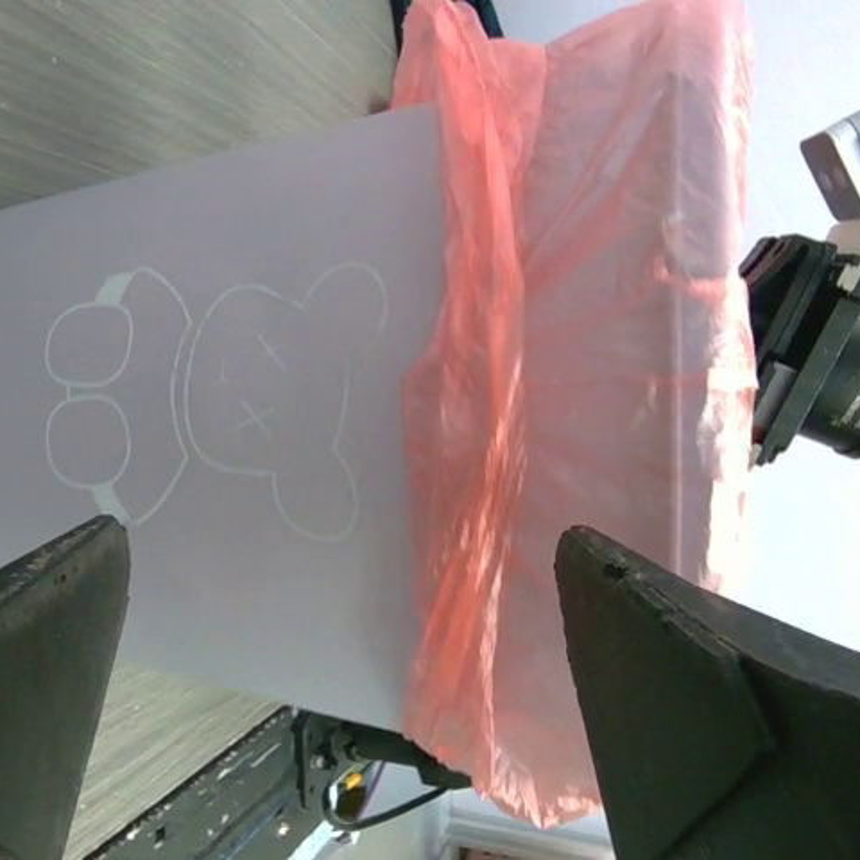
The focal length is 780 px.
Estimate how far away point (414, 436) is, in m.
0.17
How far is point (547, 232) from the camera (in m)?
0.17
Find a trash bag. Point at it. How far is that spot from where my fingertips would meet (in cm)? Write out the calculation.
Where the fingertips would meet: at (339, 528), depth ≈ 14.9 cm
Trash bag: at (577, 389), depth ≈ 16.0 cm
Ahead = object depth − fingertip depth = 16.0 − 14.9 = 1.1 cm
Right of the fingertips ≈ 4.9 cm
Down from the fingertips ≈ -2.7 cm
Distance = √(ahead² + right² + down²) = √(1.1² + 4.9² + (-2.7)²) = 5.7 cm
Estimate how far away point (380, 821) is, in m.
0.69
